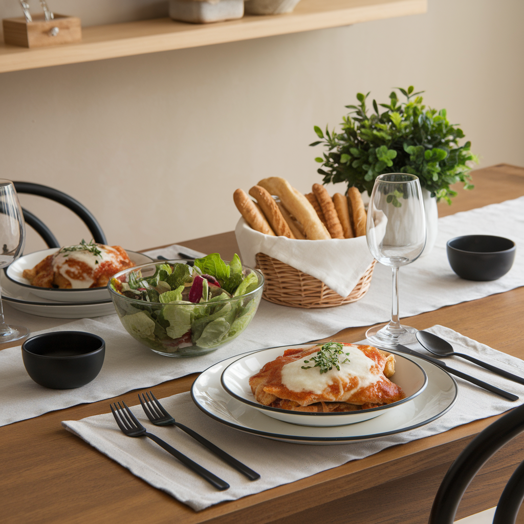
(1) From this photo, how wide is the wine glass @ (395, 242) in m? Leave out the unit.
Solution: 0.071
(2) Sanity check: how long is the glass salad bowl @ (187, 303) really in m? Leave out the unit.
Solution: 0.181
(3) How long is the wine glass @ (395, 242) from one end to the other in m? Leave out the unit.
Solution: 0.219
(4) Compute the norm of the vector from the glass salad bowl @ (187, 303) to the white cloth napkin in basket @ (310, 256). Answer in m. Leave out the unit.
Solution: 0.245
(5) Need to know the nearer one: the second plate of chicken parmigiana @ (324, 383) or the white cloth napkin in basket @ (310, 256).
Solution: second plate of chicken parmigiana
